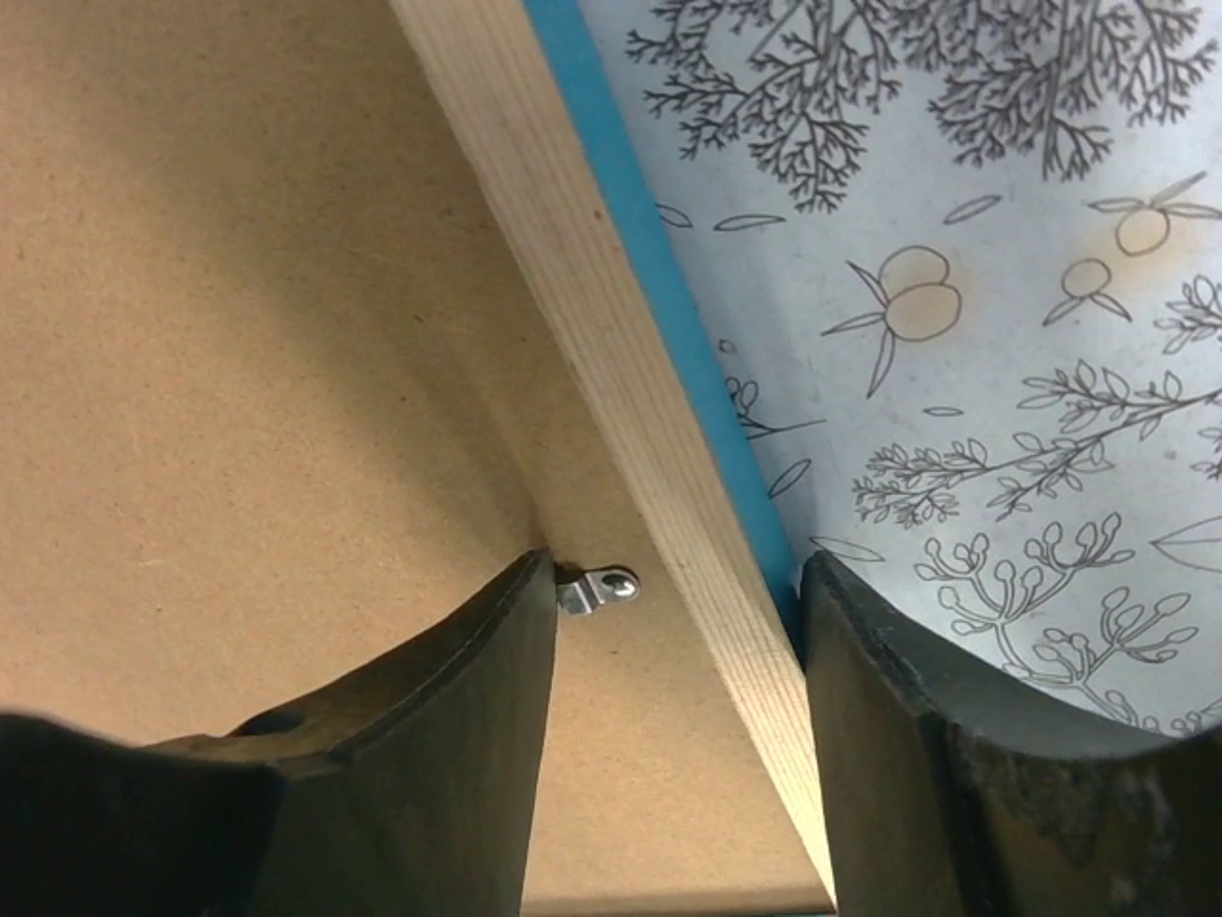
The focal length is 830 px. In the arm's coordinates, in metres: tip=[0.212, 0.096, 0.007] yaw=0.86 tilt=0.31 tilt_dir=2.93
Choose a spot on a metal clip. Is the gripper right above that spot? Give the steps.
Metal clip: at (587, 587)
Spot straight below the gripper: (677, 569)
Error right in the picture ≈ -0.016 m
Error up in the picture ≈ -0.004 m
Picture right, in the arm's axes = (cos(yaw), sin(yaw)) = (cos(0.86), sin(0.86)) = (0.652, 0.758)
Picture up, in the arm's axes = (-sin(yaw), cos(yaw)) = (-0.758, 0.652)
Move = error right × picture right + error up × picture up = -0.016 × (0.652, 0.758) + (-0.004) × (-0.758, 0.652) = (-0.007, -0.015) m
Goal = tip + move = (0.212, 0.096) + (-0.007, -0.015) = (0.205, 0.081) m
Distance to move = √((-0.007)² + (-0.015)²) = 0.017 m
Lined up (within 0.02 m)? 0.017 < 0.02, so yes
